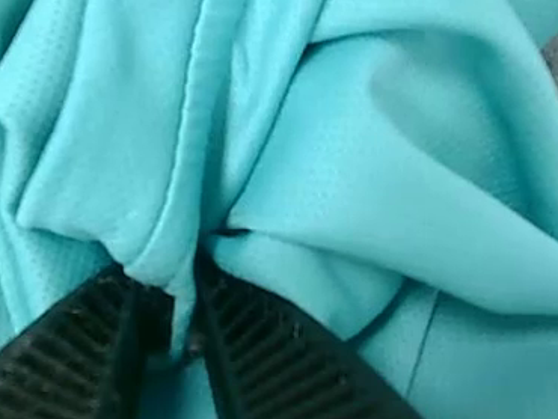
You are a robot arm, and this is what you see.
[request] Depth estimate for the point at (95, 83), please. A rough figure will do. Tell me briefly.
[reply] Maybe 10 cm.
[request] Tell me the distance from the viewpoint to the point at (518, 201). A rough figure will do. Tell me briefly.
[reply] Roughly 13 cm from the viewpoint.
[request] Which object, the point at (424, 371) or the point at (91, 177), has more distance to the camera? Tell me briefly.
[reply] The point at (424, 371), it's more distant.
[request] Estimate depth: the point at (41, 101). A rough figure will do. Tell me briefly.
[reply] The depth is 10 cm.
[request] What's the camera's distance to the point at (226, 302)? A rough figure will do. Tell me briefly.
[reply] 11 cm from the camera.
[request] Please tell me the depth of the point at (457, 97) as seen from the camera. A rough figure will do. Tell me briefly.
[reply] Estimated at 12 cm.
